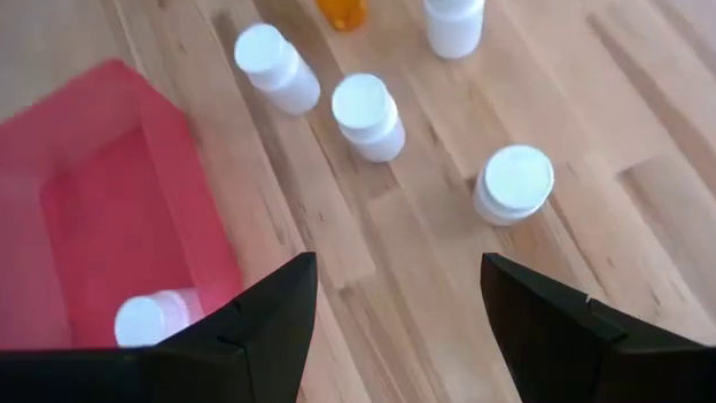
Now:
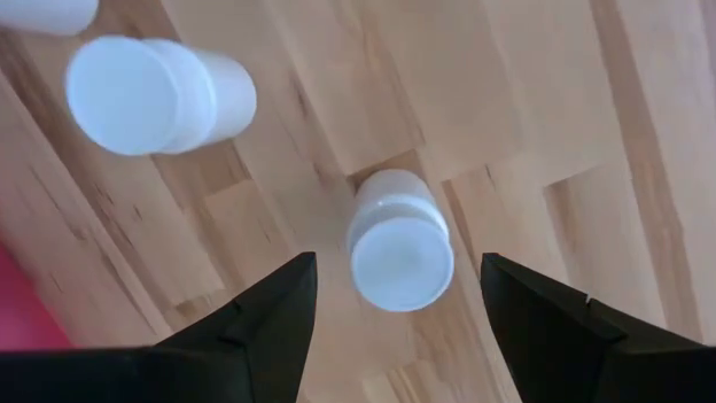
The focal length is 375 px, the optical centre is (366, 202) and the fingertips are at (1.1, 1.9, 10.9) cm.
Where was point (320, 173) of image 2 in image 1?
[448, 180]
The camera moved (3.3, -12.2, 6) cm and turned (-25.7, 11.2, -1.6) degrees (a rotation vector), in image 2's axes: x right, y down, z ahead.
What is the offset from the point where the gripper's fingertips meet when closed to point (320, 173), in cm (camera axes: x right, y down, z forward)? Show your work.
In image 1: (448, 180)
Lens distortion: small
Without the rotation = (448, 180) rotated by (25.7, -11.2, 1.6) degrees = (381, -2)
Parallax in y = -2 - 173 = -175 px
Pixels from centre = -2 - 202 = -204 px
Depth = (focal length * move down - pixels from centre * move ahead) / parallax = (375 * (-12.2) - (-204) * 6) / (-175) = (-4575 - (-1224)) / (-175) = -3351 / (-175) = 19.1 cm
Right of the camera = (x - centre x) * depth / focal length = (320 - 366) * 19.1 / 375 = -2.3 cm
Down from the camera = (y - centre y) * depth / focal length = (173 - 202) * 19.1 / 375 = -1.5 cm
From the fingertips = (right, down, depth) - fingertips = (-2.3, -1.5, 19.1) - (1.1, 1.9, 10.9) = (-3.4, -3.4, 8.2) cm
Between the fingers? no
